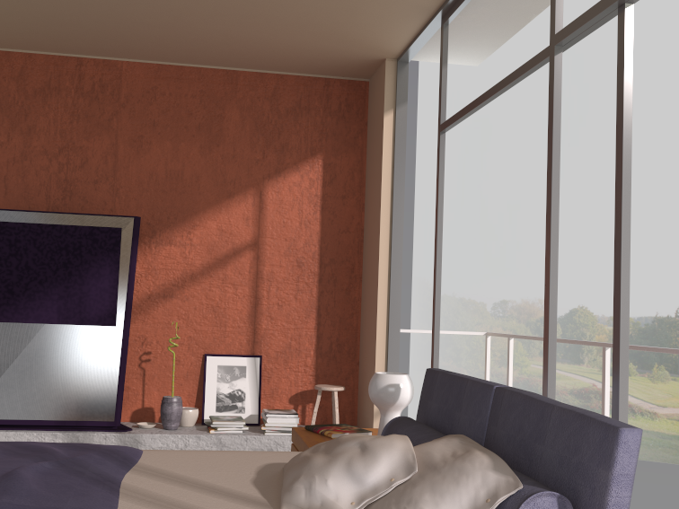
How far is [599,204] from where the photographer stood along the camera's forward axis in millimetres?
21866

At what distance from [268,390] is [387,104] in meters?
2.46

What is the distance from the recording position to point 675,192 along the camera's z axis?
20952 mm

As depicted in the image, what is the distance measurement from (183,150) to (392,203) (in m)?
1.76

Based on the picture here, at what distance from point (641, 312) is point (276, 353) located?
55.6 feet

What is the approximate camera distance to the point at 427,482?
7.62 feet

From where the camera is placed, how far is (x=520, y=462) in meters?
2.49

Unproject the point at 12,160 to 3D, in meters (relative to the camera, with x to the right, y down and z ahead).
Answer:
(-2.56, -0.74, 6.15)

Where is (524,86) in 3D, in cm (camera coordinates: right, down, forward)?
(533, -483, 2314)

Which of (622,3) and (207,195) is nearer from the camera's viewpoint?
(622,3)

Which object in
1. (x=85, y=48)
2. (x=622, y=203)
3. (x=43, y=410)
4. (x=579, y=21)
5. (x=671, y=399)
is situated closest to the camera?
(x=622, y=203)

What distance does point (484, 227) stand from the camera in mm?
23375

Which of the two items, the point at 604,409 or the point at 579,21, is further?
the point at 604,409

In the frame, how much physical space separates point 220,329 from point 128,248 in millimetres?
1011

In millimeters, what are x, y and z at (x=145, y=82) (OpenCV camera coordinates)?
(-1558, -1388, 6378)

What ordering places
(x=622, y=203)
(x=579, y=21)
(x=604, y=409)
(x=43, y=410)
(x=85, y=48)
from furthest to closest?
(x=85, y=48) → (x=43, y=410) → (x=604, y=409) → (x=579, y=21) → (x=622, y=203)

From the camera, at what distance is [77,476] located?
273 cm

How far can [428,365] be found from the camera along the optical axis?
23.9 m

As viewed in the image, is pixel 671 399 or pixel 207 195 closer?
pixel 207 195

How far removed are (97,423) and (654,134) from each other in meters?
19.1

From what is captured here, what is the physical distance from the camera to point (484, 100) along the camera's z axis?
4.37 m

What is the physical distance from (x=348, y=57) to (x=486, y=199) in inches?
700

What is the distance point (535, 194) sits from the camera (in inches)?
895
